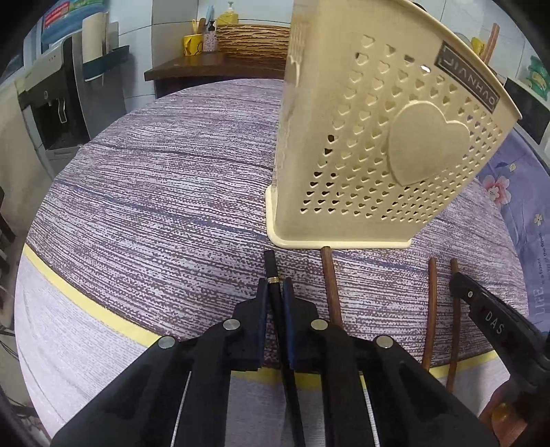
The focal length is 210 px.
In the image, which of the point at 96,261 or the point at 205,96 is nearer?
the point at 96,261

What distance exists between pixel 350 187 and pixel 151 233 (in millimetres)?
139

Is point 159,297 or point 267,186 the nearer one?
point 159,297

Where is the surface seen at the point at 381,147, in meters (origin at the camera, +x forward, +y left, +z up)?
(0.080, -0.047, 0.037)

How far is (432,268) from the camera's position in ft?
0.50

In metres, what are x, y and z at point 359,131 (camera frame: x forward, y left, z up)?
(0.074, -0.034, 0.040)

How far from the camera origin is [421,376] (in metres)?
0.04

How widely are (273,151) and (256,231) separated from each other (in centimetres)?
10.3

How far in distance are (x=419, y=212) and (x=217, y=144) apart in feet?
0.66

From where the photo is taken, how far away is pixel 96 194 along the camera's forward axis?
14.9 cm

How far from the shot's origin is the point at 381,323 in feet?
0.41

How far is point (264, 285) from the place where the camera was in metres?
0.11

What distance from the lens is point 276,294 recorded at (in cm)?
12.2

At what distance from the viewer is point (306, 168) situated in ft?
0.30

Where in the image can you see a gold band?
[273,280]

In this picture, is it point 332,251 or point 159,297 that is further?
point 332,251

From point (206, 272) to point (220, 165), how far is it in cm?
10.5

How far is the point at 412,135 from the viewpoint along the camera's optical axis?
0.07 metres
